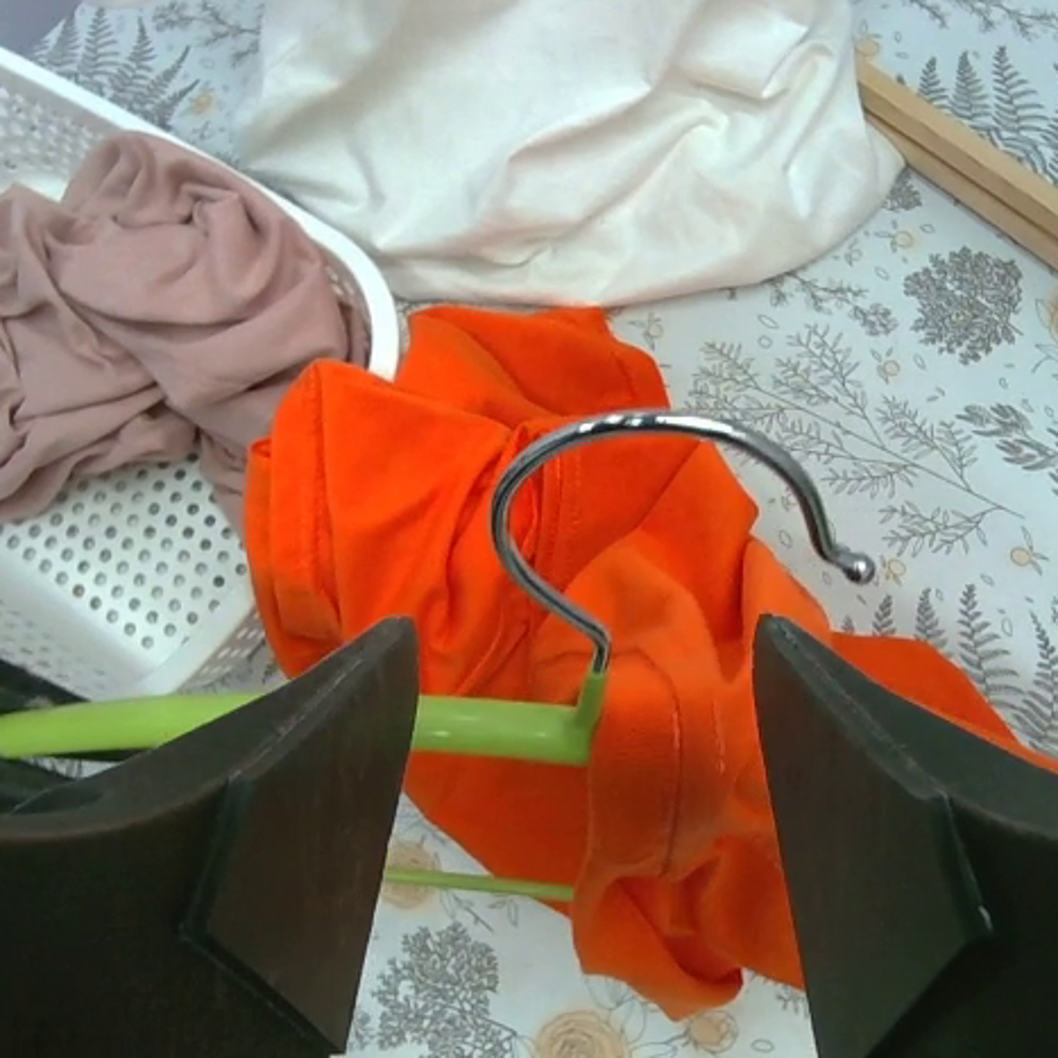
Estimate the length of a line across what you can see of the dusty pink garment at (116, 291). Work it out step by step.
True span ≈ 15.6 cm
Edge pixels: (116, 139), (116, 465)
Apparent span = 465 - 139 = 326 px
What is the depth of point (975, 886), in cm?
6.3
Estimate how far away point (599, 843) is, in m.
0.175
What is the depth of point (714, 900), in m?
0.224
